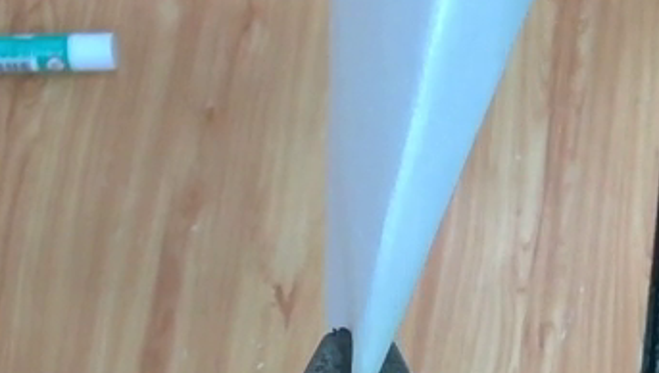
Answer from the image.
1. What is the depth value of pixel (x=39, y=172) (m)? Round it.
0.46 metres
2. Please report the distance between the lens and pixel (x=47, y=120). [m] Round it.
0.46 metres
3. Depth to pixel (x=435, y=270), please. [m] Round it.
0.46 metres
4. Tell me the distance from the viewpoint to pixel (x=510, y=156). [m] Round it.
0.47 metres
5. what is distance between pixel (x=435, y=270) and pixel (x=95, y=54)
[m] Round it.
0.22 metres
6. Let me know the depth of pixel (x=531, y=164). [m] Round it.
0.47 metres
7. Tell me the distance from the camera to pixel (x=95, y=54). [m] Round it.
0.46 metres
